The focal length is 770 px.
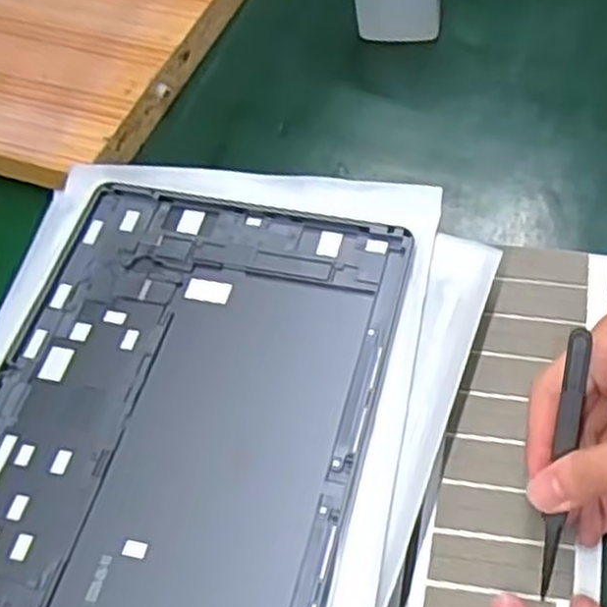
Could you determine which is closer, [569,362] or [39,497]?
[569,362]

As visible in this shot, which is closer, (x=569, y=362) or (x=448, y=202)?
(x=569, y=362)

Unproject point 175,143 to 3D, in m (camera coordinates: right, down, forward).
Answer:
(-0.075, -0.099, 0.486)

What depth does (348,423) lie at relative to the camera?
13.25 inches

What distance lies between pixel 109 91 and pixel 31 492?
0.240 meters

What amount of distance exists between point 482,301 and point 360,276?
6.0 cm

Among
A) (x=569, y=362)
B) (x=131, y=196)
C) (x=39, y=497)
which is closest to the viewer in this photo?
(x=569, y=362)

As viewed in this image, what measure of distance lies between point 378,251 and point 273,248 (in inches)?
2.06

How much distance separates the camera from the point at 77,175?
428 mm

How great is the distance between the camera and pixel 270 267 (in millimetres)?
382

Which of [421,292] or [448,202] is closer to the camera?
[421,292]

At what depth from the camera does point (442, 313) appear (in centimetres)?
35.7

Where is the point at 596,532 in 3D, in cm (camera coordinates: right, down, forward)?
(12.7, 9.9, 32.3)

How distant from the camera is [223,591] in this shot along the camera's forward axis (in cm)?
32.1

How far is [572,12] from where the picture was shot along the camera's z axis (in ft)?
1.589

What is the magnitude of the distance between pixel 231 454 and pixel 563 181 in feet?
0.766

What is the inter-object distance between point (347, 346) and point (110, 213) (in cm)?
14.6

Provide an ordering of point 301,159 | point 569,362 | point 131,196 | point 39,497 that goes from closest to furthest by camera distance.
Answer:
point 569,362
point 39,497
point 131,196
point 301,159

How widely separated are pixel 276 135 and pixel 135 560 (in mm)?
252

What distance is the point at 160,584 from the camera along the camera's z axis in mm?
325

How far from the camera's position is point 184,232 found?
0.402 m

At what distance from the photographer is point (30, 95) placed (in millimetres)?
488

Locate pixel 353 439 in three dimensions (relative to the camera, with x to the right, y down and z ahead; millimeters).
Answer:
(23, 57, 332)
